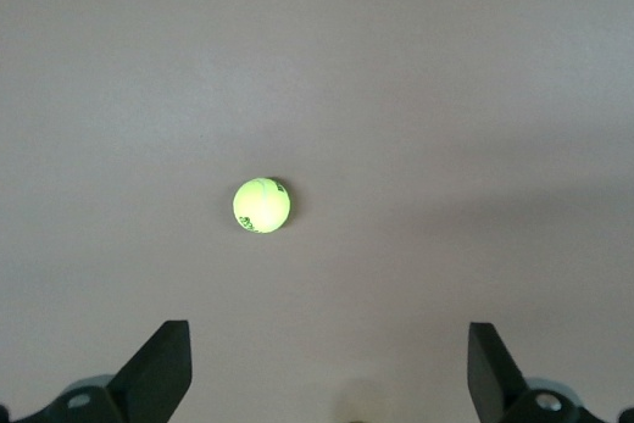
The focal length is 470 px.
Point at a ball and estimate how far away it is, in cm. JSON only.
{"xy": [261, 201], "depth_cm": 57.5}
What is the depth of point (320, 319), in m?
0.635
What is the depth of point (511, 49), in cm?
59.3
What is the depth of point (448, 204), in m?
0.616
